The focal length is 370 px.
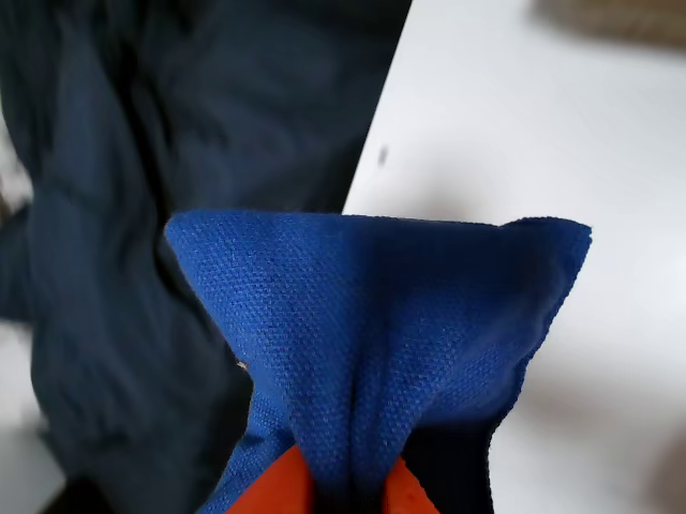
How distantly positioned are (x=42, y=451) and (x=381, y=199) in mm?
962

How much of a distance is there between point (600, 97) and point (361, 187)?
7.06 inches

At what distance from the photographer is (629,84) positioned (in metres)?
0.220

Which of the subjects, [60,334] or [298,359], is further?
[60,334]

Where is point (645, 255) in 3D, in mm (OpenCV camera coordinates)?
(181, -4, 220)

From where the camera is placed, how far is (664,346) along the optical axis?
0.219 m

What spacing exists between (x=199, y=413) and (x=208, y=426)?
0.036 m

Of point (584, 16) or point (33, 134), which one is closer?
point (584, 16)

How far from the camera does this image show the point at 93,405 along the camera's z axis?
0.607 m

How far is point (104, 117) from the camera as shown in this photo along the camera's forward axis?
46.3cm

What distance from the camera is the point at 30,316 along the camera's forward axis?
595 millimetres

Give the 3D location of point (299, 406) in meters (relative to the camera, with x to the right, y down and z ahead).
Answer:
(-0.008, 0.027, 0.069)

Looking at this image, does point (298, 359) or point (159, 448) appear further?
point (159, 448)

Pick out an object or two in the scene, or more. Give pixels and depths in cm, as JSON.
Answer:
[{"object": "bag", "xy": [375, 343], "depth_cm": 7.2}]

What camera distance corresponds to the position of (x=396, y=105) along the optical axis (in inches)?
12.10

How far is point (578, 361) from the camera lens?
24.5cm

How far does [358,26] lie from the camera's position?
36.6cm

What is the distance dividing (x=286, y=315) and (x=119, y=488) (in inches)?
40.15
